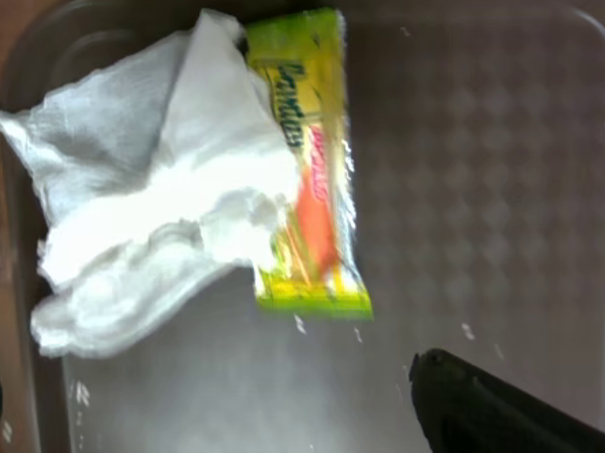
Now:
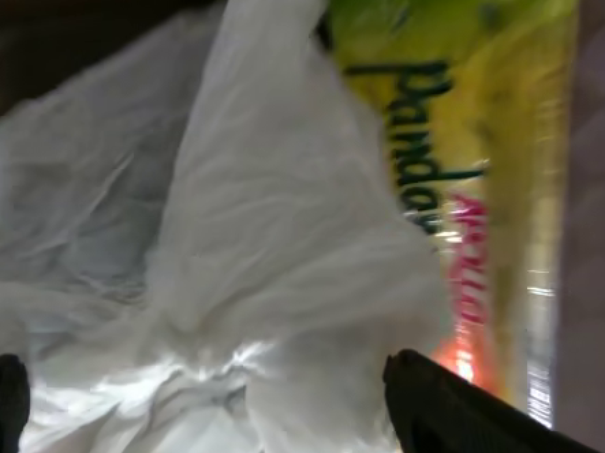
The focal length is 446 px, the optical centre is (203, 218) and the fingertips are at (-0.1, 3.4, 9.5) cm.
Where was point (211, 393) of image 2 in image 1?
[180, 228]
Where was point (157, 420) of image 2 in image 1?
[153, 247]
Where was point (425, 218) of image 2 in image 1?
[294, 137]
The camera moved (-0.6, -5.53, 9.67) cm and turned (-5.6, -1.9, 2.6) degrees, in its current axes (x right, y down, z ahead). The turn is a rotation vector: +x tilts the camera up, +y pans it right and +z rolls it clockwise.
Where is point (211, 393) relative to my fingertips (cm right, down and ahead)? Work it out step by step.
In image 1: (180, 228)
Lens distortion: small
With the camera's turn undone = (180, 228) rotated by (5.6, 1.9, -2.6) degrees = (194, 185)
Parallax in y = 185 - 393 = -208 px
Pixels from centre = 185 - 218 = -33 px
Depth = (focal length * move down - pixels from centre * move ahead) / parallax = (446 * (-5.53) - (-33) * 9.67) / (-208) = (-2466.38 - (-319.11)) / (-208) = -2147.27 / (-208) = 10.3 cm
Right of the camera = (x - centre x) * depth / focal length = (211 - 203) * 10.3 / 446 = 0.2 cm
Down from the camera = (y - centre y) * depth / focal length = (393 - 218) * 10.3 / 446 = 4.0 cm
Offset = (right, down, depth) - fingertips = (0.2, 4.0, 10.3) - (-0.1, 3.4, 9.5) = (0.3, 0.6, 0.8) cm
Between the fingers? yes
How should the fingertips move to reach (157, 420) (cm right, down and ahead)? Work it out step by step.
In image 1: (153, 247)
Lens distortion: small
With the camera's turn undone = (153, 247) rotated by (5.6, 1.9, -2.6) degrees = (168, 205)
Parallax in y = 205 - 420 = -215 px
Pixels from centre = 205 - 218 = -13 px
Depth = (focal length * move down - pixels from centre * move ahead) / parallax = (446 * (-5.53) - (-13) * 9.67) / (-215) = (-2466.38 - (-125.71)) / (-215) = -2340.67 / (-215) = 10.9 cm
Right of the camera = (x - centre x) * depth / focal length = (157 - 203) * 10.9 / 446 = -1.1 cm
Down from the camera = (y - centre y) * depth / focal length = (420 - 218) * 10.9 / 446 = 4.9 cm
Offset = (right, down, depth) - fingertips = (-1.1, 4.9, 10.9) - (-0.1, 3.4, 9.5) = (-1.0, 1.5, 1.4) cm
Between the fingers? no
